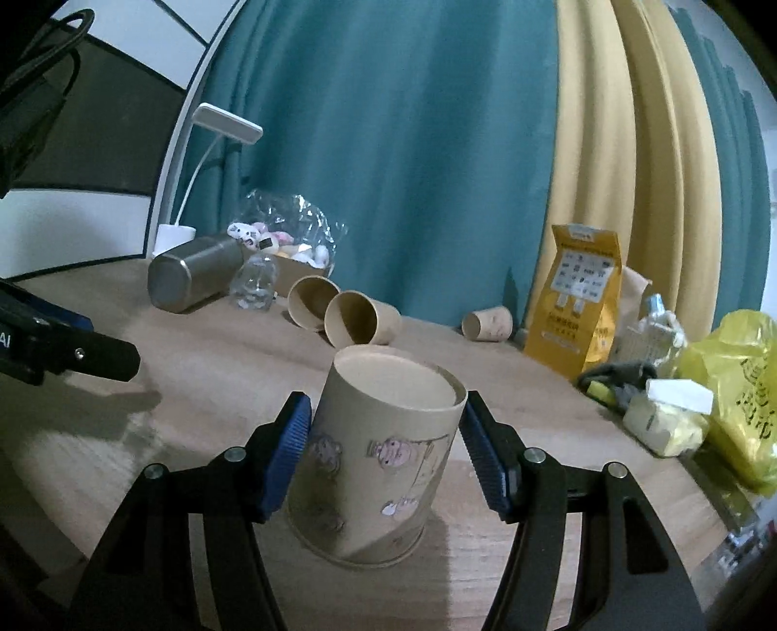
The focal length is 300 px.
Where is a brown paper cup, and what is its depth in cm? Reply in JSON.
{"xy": [489, 325], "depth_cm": 54.0}
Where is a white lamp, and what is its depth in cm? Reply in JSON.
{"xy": [209, 117], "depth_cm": 37.8}
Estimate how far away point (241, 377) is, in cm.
22.3
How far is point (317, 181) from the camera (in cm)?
55.7
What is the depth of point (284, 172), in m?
0.54
